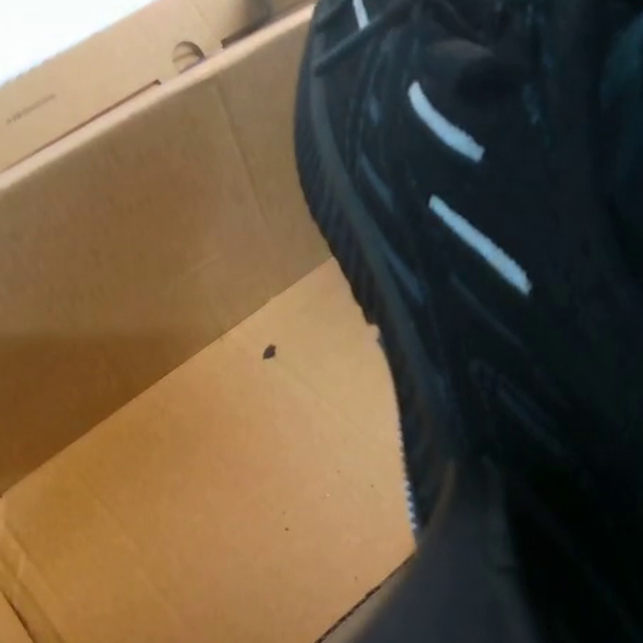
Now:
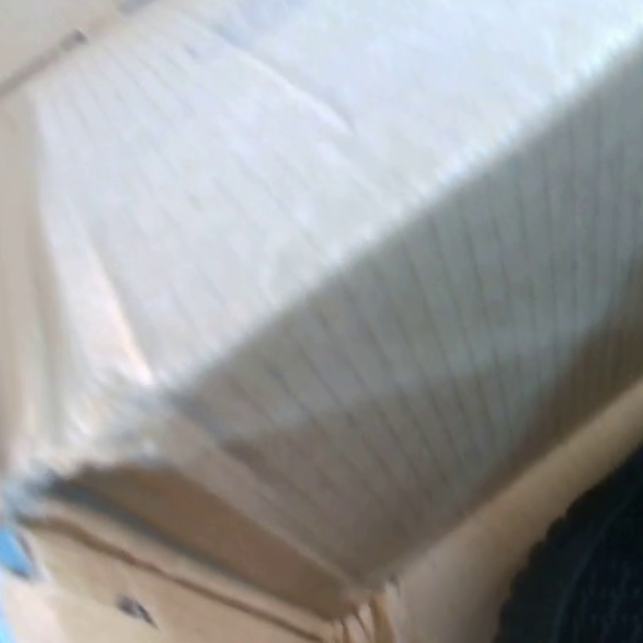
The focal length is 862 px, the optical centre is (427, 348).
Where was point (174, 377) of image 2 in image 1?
out of view
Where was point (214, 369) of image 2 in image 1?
out of view
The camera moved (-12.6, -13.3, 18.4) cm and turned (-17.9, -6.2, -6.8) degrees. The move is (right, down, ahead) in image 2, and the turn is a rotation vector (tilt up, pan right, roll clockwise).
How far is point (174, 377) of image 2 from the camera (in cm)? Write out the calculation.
Same point in image 1: out of view, so can't triangulate
Estimated depth ≈ 10.7 cm
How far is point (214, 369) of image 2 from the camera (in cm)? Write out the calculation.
Same point in image 1: out of view, so can't triangulate
Estimated depth ≈ 10.7 cm
